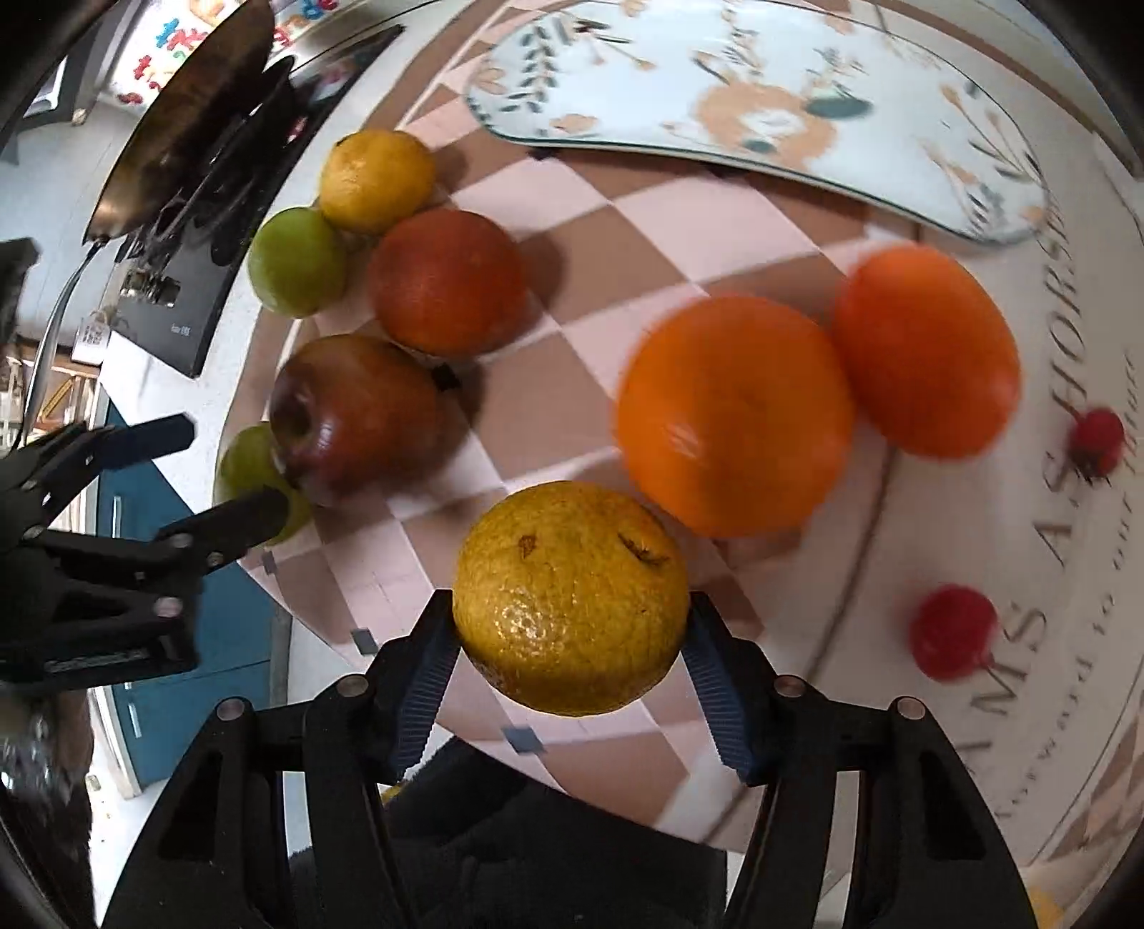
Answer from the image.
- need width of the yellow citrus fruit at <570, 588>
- 5.4 centimetres
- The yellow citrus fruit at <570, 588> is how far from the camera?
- 8.6 centimetres
